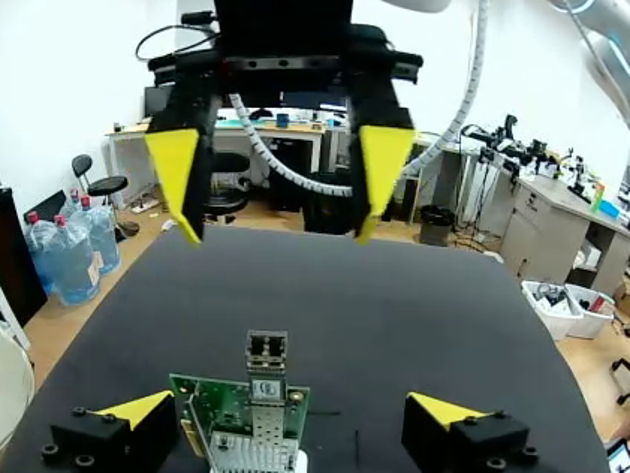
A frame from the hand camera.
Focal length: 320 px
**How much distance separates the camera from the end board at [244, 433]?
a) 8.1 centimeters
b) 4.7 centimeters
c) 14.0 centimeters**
c) 14.0 centimeters

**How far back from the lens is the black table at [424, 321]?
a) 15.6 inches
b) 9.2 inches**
a) 15.6 inches

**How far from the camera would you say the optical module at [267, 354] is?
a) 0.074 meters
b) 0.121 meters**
b) 0.121 meters

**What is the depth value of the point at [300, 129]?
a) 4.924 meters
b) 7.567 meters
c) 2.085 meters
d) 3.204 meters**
c) 2.085 meters

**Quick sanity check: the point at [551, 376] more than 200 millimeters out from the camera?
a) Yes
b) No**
a) Yes

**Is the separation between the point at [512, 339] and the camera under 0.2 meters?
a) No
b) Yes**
a) No

